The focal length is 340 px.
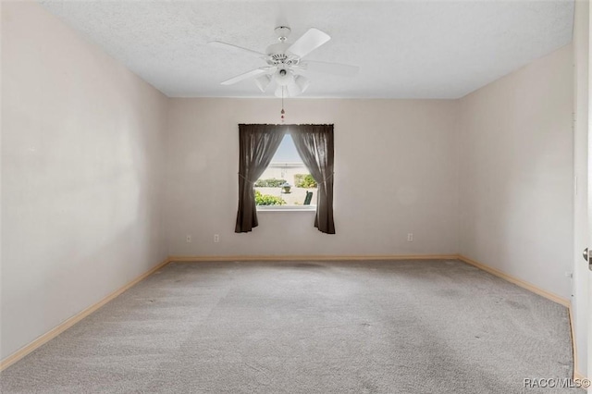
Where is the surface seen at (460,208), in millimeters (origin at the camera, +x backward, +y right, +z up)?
(-5105, 2501, -176)

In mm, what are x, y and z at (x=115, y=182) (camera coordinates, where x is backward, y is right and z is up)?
(-3539, -1909, 151)

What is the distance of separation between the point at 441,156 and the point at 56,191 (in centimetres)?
485

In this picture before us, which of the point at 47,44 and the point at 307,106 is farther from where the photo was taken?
the point at 307,106

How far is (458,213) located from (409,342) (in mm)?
3278

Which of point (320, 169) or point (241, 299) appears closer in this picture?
point (241, 299)

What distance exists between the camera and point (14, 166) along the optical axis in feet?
7.22

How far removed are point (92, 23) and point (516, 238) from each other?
4761 millimetres

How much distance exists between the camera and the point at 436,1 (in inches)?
94.8

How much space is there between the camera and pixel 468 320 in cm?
284

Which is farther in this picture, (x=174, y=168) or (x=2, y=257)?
(x=174, y=168)

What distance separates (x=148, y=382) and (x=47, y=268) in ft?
4.19

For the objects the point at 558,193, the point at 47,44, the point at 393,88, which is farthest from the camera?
the point at 393,88

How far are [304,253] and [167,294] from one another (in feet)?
7.16

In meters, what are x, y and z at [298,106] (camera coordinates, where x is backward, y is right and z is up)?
(-5.08, 0.04, 1.37)

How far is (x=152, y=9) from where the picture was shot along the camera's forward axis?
2514 millimetres

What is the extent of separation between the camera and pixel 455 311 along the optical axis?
3049 mm

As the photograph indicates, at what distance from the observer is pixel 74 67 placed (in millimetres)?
2838

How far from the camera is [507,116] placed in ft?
13.1

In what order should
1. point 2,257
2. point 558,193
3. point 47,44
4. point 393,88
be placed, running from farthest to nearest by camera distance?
point 393,88, point 558,193, point 47,44, point 2,257

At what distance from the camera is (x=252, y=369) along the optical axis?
2096 mm

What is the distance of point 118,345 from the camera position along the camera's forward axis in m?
2.42

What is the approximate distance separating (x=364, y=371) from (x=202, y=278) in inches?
102
